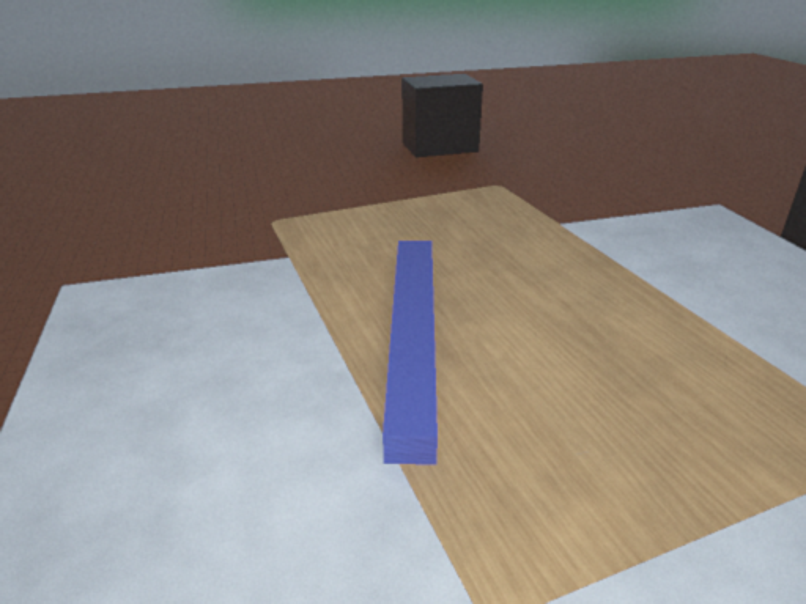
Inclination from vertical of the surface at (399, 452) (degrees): 0
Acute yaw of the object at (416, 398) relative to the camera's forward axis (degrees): 2
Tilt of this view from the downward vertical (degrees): 58
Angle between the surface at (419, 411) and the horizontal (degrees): 0
